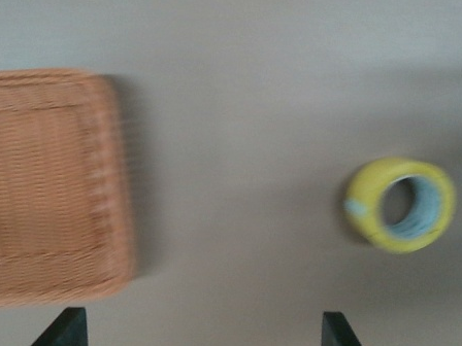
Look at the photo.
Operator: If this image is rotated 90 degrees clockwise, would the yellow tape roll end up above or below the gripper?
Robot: Below.
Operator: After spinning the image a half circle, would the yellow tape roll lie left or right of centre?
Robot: Left.
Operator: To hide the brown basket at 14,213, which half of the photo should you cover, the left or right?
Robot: Left.
